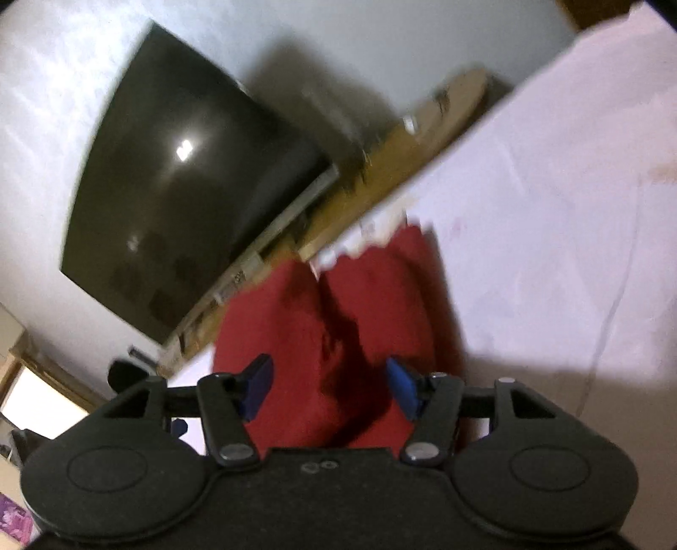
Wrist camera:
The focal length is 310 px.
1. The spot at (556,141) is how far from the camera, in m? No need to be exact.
0.19 metres.
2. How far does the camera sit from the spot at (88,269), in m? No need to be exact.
1.07 metres.
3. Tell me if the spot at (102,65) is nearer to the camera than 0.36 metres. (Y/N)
N.
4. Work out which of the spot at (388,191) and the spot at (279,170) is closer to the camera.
The spot at (388,191).
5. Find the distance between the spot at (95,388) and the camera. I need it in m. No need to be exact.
2.50 metres.
